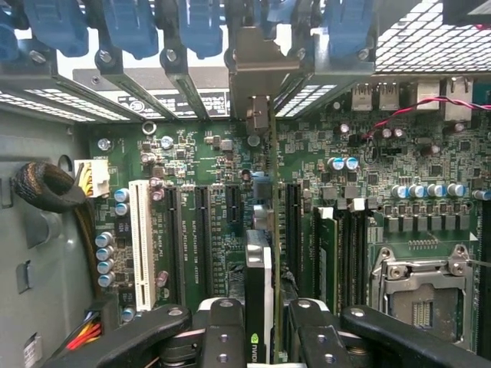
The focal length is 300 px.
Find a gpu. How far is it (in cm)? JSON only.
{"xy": [258, 283], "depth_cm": 12.4}
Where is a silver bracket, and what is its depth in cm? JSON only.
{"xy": [257, 68], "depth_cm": 9.5}
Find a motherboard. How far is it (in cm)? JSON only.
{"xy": [215, 191], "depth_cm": 20.7}
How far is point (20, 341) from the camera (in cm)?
14.3
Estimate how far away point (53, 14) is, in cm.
7.9
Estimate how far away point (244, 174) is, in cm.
20.6
